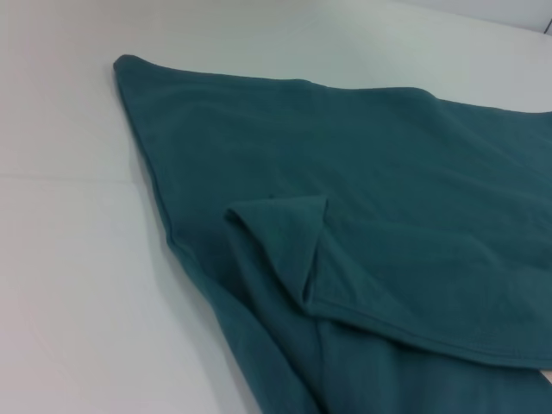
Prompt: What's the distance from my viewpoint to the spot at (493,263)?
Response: Approximately 14.0in.

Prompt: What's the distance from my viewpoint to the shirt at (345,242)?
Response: Approximately 13.1in.

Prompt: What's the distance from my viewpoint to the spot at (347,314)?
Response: Approximately 10.9in.

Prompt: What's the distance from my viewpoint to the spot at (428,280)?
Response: Approximately 12.7in.

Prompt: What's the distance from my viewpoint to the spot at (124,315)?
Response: Approximately 9.7in.

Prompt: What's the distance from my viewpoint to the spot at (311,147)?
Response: Approximately 16.7in.

